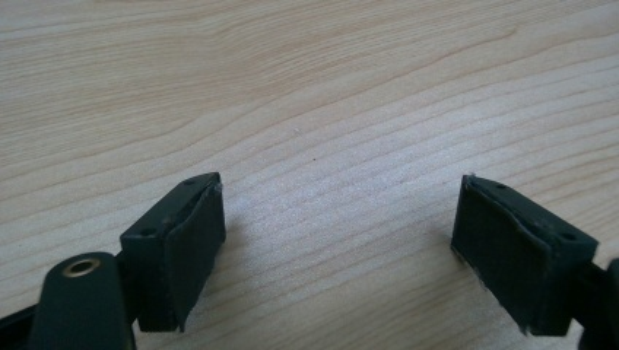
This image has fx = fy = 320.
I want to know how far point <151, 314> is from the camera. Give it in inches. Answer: 2.5in
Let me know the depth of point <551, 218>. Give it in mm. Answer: 67mm
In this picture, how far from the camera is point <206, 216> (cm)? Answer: 7.9cm
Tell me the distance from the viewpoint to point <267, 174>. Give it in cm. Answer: 12.1cm
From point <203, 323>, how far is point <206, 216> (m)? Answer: 0.042m
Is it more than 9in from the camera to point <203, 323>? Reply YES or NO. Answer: NO
